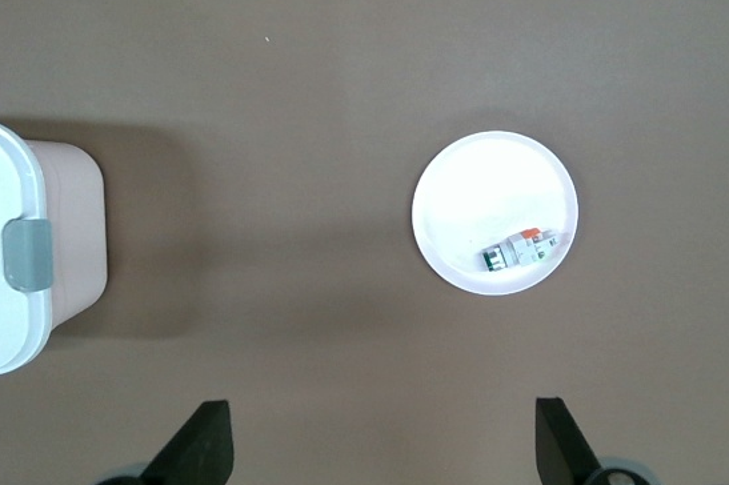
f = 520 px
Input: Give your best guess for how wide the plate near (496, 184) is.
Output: ~186 millimetres
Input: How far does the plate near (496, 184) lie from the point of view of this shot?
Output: ~588 millimetres
